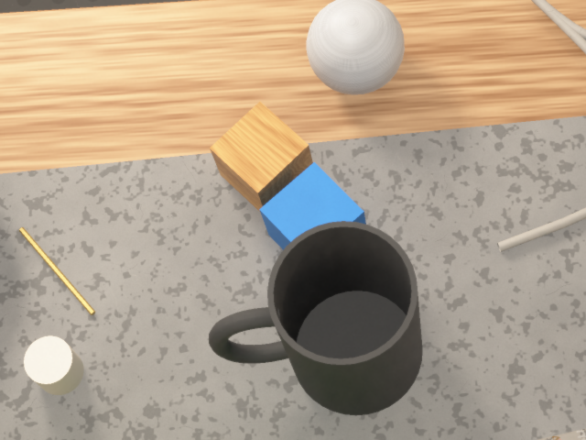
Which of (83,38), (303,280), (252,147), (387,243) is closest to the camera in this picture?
(387,243)

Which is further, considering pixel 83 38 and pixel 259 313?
pixel 83 38

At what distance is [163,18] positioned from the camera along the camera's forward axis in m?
0.864

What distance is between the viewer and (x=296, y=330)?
76.8cm

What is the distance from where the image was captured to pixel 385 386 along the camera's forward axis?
0.720 m

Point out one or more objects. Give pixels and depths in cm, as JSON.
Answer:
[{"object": "mug", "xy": [338, 316], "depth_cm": 77.8}]

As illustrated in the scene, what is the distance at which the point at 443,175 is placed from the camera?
0.805 metres

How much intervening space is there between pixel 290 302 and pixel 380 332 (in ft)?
0.214

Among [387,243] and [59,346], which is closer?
[387,243]

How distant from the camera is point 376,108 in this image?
0.827m

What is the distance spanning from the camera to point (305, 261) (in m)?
0.714

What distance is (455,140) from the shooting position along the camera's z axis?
2.665 ft

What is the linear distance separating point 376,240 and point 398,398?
10.9 centimetres

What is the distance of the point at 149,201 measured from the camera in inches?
32.27

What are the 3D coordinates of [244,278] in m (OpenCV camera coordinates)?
(-0.027, 0.033, 0.796)

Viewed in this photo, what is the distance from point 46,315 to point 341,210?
18.2cm

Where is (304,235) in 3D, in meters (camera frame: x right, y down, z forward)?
(0.006, 0.007, 0.688)

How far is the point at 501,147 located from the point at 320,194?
0.117 meters
